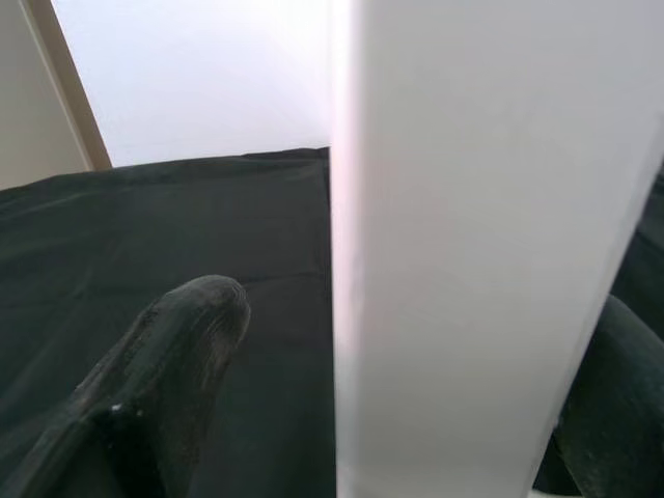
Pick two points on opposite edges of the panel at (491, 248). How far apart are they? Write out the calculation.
Actual size ≈ 4.1 cm
Endpoints: (332, 248), (626, 248)
Apparent size = 626 − 332 = 294 px
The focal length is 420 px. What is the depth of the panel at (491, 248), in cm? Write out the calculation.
Depth = focal length × actual size / apparent size = 420 × 4.1 / 294 = 5.9 cm
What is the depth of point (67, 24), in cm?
50.8
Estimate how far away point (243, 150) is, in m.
0.58
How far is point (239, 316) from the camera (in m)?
0.09
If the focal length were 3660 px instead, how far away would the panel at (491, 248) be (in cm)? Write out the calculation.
Depth = focal length × actual size / apparent size = 3660 × 4.1 / 294 = 51.0 cm
